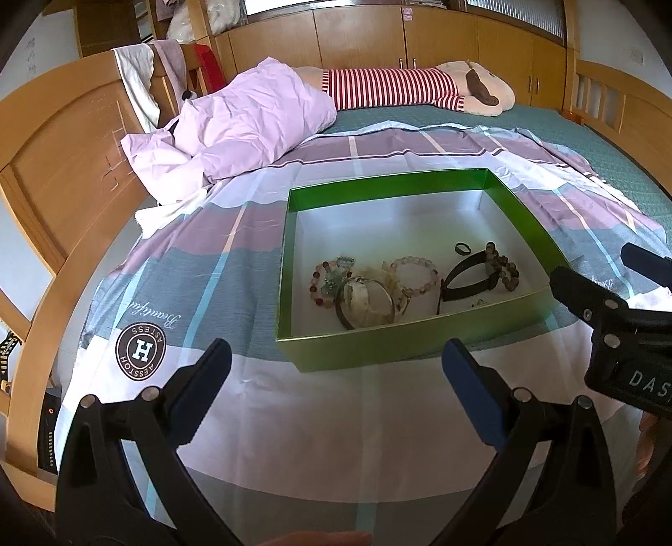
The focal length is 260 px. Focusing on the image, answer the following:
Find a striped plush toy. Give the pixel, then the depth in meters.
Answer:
[420, 89], 0.753 meters

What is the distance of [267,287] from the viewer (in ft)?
1.00

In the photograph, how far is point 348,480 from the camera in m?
0.16

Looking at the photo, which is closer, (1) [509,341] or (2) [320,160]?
(1) [509,341]

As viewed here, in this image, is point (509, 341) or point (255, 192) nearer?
point (509, 341)

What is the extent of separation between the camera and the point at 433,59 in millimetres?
823

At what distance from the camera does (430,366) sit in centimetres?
21.6

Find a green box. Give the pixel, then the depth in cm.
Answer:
(377, 348), 19.7 cm

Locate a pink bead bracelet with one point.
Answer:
[415, 275]

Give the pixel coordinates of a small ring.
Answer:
(462, 249)

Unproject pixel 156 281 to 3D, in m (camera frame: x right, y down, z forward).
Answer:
(-0.266, 0.014, 0.318)

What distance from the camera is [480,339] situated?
214 mm

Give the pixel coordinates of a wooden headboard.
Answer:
[54, 167]

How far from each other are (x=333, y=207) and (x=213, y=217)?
0.23 m

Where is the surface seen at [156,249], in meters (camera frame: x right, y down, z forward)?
(-0.300, -0.038, 0.355)

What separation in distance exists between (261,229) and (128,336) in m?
0.26

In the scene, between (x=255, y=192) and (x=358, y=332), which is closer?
(x=358, y=332)

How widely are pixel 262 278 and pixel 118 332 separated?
9.04 inches

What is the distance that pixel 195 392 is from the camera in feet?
0.24

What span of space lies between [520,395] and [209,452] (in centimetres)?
24.8

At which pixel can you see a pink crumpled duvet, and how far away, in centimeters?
[251, 121], 49.3 centimeters

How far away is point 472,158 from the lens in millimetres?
468

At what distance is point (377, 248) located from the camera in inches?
12.66
